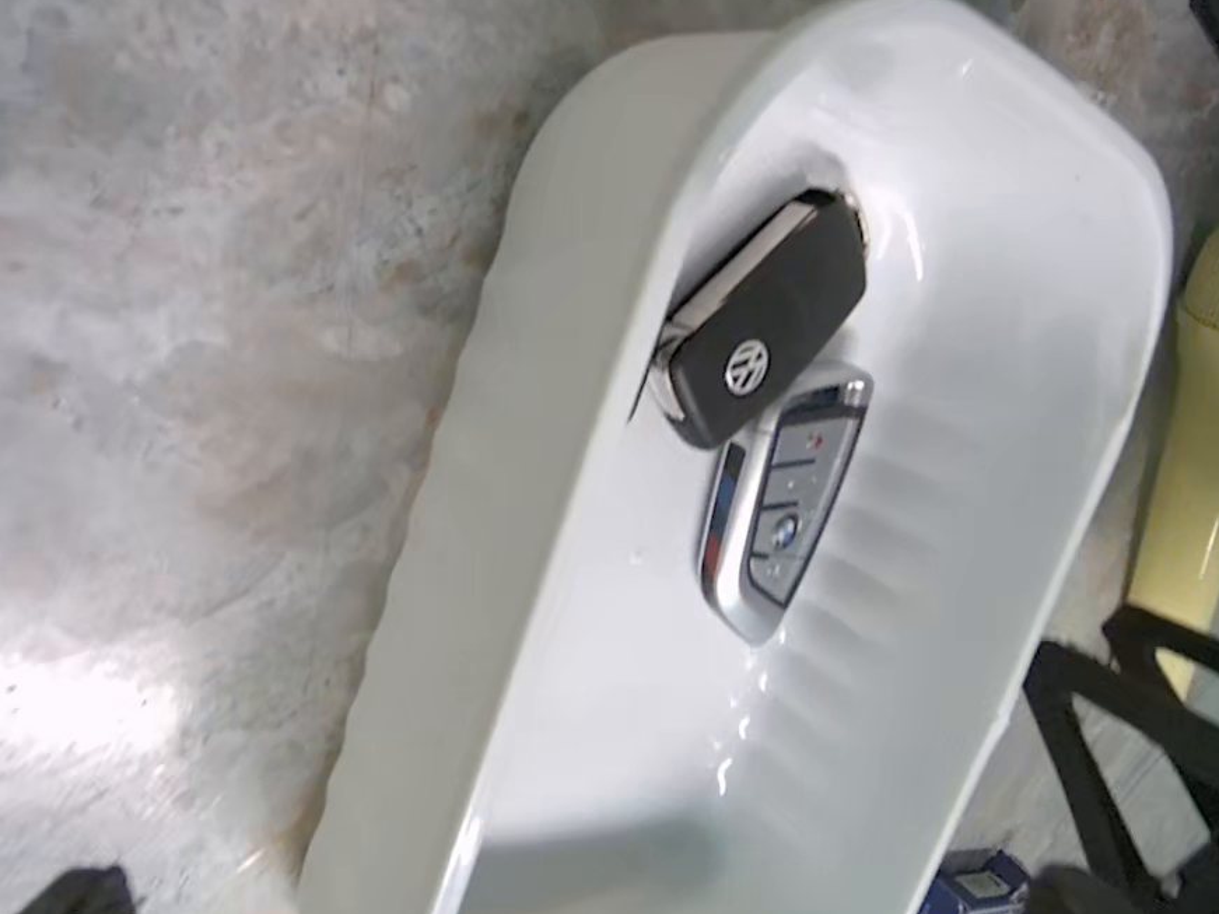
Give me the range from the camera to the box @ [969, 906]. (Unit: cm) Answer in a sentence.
In camera coordinates, the box @ [969, 906] has a depth of 40.4 cm.

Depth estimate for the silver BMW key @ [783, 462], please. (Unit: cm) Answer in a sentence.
Seen from the camera, the silver BMW key @ [783, 462] lies at a depth of 24.0 cm.

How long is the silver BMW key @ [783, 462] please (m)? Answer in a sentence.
Measured end to end, the silver BMW key @ [783, 462] is approximately 0.069 m.

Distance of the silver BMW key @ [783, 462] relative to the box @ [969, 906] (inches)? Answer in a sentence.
The straight-line distance between the box @ [969, 906] and the silver BMW key @ [783, 462] is 11.0 in.

